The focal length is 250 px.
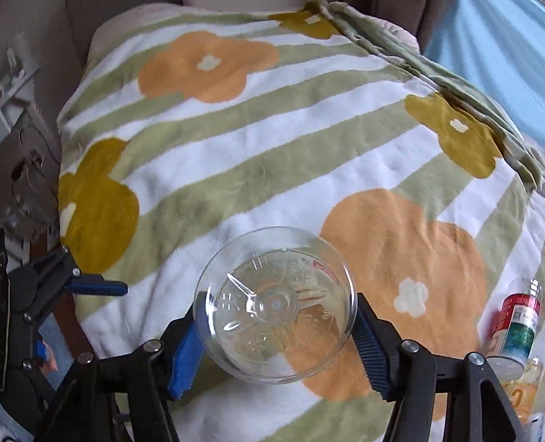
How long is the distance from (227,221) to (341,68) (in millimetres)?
417

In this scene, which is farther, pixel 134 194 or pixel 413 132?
pixel 413 132

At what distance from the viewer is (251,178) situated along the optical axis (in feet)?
0.92

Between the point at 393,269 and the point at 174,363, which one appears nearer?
the point at 174,363

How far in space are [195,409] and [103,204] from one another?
25.0cm

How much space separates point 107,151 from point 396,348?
0.39 meters

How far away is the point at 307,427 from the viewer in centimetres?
14.9

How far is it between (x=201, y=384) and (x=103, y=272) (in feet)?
0.50

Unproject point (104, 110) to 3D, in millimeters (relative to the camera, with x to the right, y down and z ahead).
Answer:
(-305, -202, 331)

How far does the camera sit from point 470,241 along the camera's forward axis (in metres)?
0.25

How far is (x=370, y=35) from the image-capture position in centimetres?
50.5

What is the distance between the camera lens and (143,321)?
0.19m

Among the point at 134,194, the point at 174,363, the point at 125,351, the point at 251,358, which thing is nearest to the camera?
the point at 174,363

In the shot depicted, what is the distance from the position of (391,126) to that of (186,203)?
0.34m

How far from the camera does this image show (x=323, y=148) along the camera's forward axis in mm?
313

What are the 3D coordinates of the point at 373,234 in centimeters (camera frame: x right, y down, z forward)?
(11.0, 1.4, 25.1)

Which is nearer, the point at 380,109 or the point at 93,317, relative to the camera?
the point at 93,317

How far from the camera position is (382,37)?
489 millimetres

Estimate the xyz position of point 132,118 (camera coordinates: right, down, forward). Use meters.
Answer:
(-0.230, -0.170, 0.326)

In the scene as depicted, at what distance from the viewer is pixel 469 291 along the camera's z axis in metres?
0.21

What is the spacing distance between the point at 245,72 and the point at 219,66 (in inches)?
2.30

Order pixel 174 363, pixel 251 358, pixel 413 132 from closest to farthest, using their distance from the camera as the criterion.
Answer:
pixel 174 363, pixel 251 358, pixel 413 132

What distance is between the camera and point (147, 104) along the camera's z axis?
0.34 m
